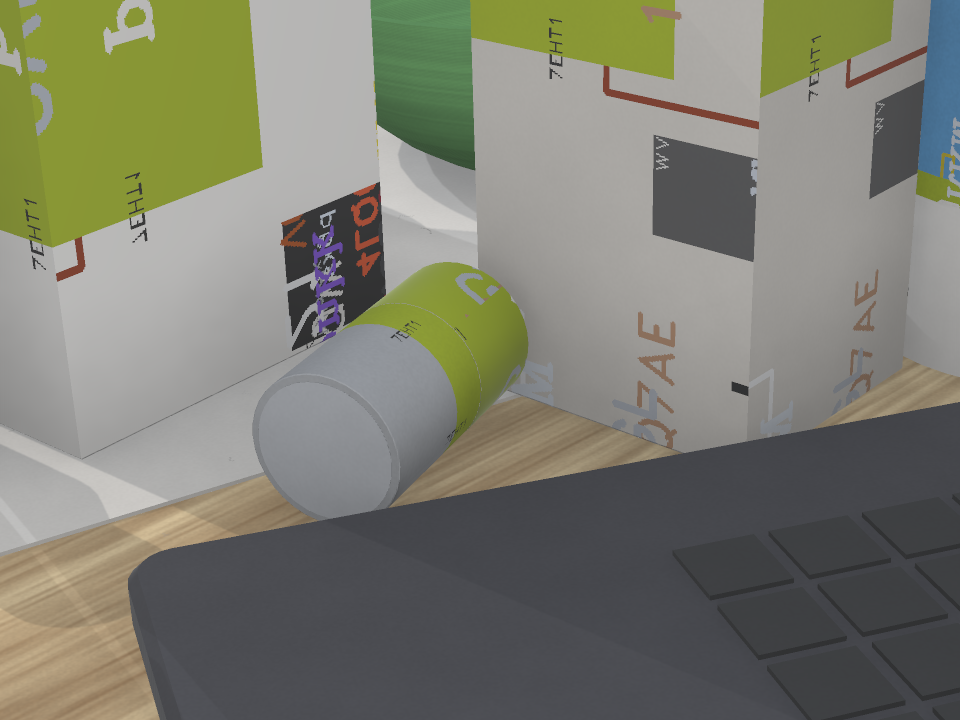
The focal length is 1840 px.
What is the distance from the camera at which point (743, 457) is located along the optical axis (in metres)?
0.363

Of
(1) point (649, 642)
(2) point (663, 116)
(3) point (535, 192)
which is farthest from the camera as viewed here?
(3) point (535, 192)

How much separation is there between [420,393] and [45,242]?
8.3 cm

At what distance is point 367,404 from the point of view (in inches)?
13.74

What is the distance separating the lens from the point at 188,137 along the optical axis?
1.287ft

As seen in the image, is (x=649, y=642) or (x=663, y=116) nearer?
(x=649, y=642)

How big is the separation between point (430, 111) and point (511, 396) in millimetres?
126

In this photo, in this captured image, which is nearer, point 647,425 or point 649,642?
point 649,642

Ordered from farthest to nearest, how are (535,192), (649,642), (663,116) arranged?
(535,192) → (663,116) → (649,642)

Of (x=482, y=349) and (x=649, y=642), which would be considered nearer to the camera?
(x=649, y=642)

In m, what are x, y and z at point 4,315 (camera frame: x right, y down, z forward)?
(-0.101, -0.009, 0.391)

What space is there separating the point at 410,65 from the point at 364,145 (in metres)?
0.070

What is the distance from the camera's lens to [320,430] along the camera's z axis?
35.6 cm

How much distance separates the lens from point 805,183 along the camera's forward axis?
365 mm

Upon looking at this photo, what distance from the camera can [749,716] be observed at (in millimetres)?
287

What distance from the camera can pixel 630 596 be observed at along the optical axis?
1.045 feet

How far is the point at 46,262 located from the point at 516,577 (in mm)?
121

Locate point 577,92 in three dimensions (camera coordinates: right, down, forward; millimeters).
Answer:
(20, -54, 372)

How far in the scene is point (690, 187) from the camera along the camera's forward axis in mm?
361

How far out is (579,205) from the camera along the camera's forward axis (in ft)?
1.255

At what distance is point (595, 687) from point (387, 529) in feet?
0.204

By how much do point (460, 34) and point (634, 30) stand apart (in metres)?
0.135

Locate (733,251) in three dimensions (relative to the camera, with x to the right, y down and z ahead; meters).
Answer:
(0.049, -0.021, 0.360)
